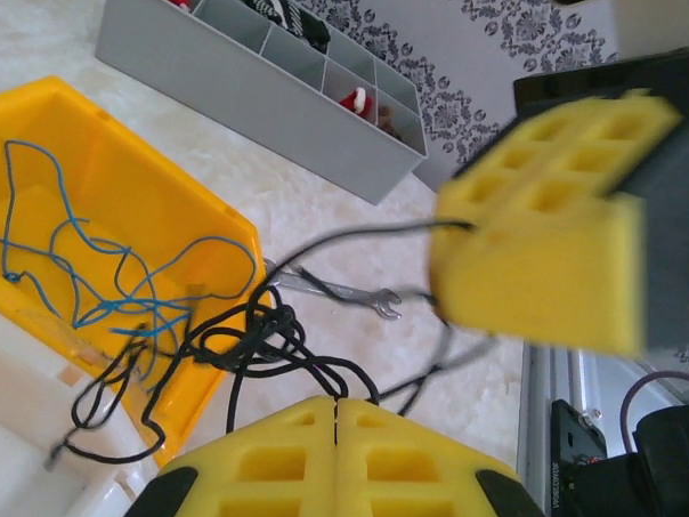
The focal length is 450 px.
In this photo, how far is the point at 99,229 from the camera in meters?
0.288

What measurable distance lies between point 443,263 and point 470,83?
0.500 m

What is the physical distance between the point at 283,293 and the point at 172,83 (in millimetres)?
215

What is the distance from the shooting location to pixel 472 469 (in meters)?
0.065

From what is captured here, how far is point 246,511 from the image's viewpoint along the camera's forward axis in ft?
0.196

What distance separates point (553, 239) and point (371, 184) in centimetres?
39.1

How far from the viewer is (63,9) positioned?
0.389 m

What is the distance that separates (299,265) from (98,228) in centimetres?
15.2

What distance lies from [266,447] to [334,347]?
280 mm

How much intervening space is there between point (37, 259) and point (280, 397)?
0.559ft

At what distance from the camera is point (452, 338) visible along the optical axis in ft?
1.437

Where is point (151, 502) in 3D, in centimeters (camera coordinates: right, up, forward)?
(-2.5, -3.1, 5.6)

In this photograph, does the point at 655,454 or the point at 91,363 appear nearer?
the point at 91,363

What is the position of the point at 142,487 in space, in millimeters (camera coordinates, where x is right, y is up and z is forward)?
(-87, -98, 189)

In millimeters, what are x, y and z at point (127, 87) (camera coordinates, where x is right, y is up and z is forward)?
(-188, 148, 381)

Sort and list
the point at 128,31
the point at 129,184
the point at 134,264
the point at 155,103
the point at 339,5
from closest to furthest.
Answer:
the point at 129,184 → the point at 134,264 → the point at 128,31 → the point at 155,103 → the point at 339,5

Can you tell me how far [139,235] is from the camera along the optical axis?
285mm

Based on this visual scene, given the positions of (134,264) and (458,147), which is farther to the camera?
(458,147)

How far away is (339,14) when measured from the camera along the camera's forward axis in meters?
0.541

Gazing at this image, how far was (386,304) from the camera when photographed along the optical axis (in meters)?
0.404

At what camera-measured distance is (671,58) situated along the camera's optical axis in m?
0.110

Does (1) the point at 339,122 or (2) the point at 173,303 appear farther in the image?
(1) the point at 339,122

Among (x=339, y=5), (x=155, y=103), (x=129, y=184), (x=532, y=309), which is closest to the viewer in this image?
(x=532, y=309)
